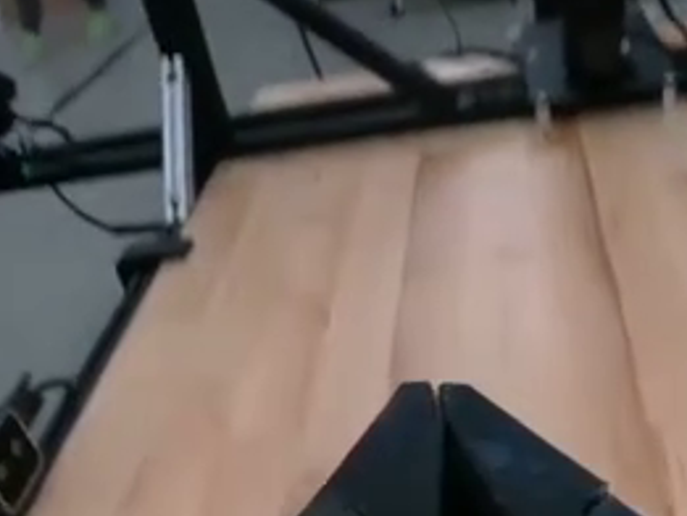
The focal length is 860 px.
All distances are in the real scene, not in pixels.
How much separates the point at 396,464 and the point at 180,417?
17.69 inches

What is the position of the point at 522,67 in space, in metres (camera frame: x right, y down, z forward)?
(0.171, -0.182, 0.812)

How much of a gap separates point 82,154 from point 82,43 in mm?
3464

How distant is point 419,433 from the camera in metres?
0.088

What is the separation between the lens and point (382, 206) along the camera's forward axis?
684 mm

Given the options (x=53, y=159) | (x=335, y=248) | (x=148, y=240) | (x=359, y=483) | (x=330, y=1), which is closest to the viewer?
(x=359, y=483)

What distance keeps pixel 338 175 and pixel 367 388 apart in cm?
29.5

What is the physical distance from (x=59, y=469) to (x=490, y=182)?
0.385m

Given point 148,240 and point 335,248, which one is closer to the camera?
point 335,248

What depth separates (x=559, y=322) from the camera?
512 mm

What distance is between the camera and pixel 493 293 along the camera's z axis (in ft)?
1.804

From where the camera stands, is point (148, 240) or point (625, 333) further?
point (148, 240)

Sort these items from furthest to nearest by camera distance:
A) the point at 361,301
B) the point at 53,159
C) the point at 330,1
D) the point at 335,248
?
the point at 330,1 > the point at 53,159 > the point at 335,248 > the point at 361,301

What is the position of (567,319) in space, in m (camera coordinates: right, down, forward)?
(0.136, 0.038, 0.513)

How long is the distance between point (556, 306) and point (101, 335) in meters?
0.315

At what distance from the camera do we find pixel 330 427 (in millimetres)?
474

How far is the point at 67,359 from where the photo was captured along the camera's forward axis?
599 millimetres

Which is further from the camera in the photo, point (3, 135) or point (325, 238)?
point (3, 135)

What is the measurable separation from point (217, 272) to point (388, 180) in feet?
0.563

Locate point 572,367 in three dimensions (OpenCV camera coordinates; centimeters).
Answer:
(12.9, 6.1, 47.5)

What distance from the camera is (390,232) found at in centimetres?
64.5

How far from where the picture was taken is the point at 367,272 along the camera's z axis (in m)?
0.604

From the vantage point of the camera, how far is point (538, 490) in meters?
0.074
